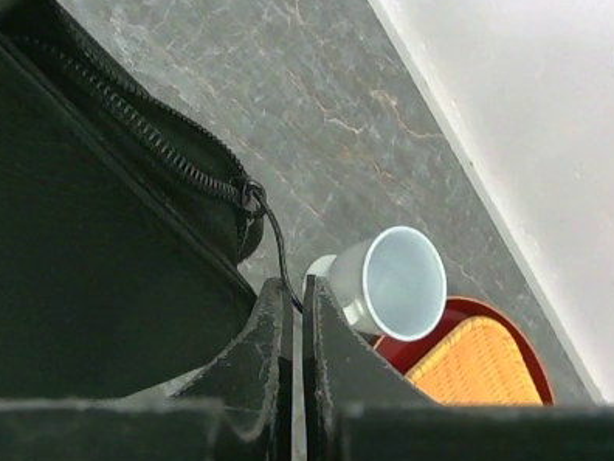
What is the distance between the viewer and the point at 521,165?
0.661 metres

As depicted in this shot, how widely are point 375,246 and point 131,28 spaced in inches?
9.97

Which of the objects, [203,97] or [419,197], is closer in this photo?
[203,97]

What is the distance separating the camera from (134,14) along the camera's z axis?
1.541 feet

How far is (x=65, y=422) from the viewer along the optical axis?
34 millimetres

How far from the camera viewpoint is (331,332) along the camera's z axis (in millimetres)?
108

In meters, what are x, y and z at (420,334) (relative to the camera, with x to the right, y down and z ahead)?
(0.086, 0.078, 0.460)

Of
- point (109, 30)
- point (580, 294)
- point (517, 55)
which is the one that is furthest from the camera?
point (580, 294)

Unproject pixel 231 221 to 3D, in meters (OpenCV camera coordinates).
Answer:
(-0.019, -0.002, 0.156)

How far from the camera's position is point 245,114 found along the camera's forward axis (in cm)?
51.6

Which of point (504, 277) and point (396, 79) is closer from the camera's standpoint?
point (396, 79)

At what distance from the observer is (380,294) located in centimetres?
50.8

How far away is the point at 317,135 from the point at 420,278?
0.165 metres

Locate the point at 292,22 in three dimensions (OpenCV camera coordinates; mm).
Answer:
(-14, -194, 560)

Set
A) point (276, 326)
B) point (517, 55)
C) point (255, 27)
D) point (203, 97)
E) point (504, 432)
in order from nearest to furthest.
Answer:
point (504, 432) → point (276, 326) → point (203, 97) → point (255, 27) → point (517, 55)

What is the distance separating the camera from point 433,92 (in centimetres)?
66.0

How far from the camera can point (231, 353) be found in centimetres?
9.9

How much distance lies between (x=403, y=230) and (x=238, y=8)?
0.245 meters

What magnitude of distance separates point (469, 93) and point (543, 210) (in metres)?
0.156

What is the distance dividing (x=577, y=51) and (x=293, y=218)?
1.008 feet

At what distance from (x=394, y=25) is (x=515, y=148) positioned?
18.6 cm

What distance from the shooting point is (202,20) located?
50.4 centimetres

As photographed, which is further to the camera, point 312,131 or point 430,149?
point 430,149
